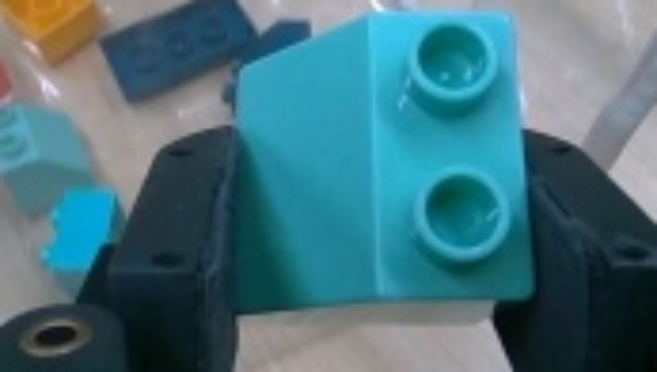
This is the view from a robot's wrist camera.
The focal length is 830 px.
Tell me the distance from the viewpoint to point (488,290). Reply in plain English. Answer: Estimated at 0.085 m.
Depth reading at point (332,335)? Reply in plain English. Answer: Roughly 0.303 m from the viewpoint.
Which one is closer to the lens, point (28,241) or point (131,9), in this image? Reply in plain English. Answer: It's point (28,241).
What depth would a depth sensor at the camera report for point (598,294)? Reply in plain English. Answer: I'd estimate 0.074 m.
